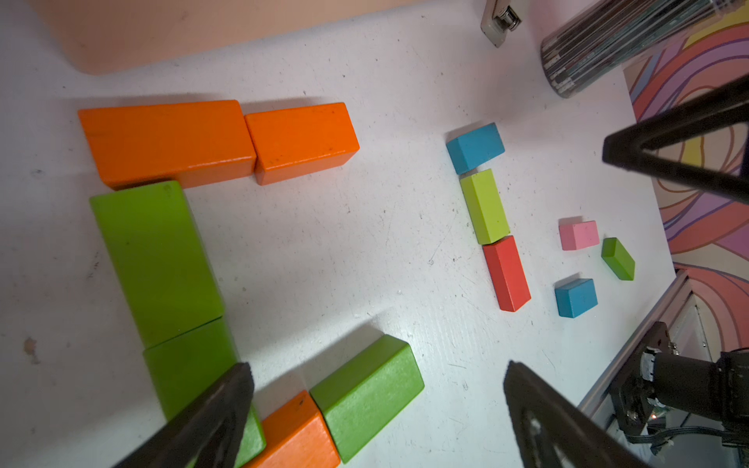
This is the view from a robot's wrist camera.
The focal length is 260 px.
Prompt: How long is a straight line from the fingertips to the green block at (375, 384)?
(a) 3.9cm
(b) 5.9cm
Response: (b)

Prompt: sideways move needed to align with the blue block at (474, 147)?
(a) right by 8.8cm
(b) left by 8.8cm
Response: (a)

Prompt: Where does the orange block at (188, 143) sit laterally compared with the fingertips?
(a) right by 8.3cm
(b) left by 8.3cm
Response: (b)

Prompt: Does the TCP fall short of the orange block at (188, 143) after 3cm along its heading?
(a) Yes
(b) No
Response: (a)

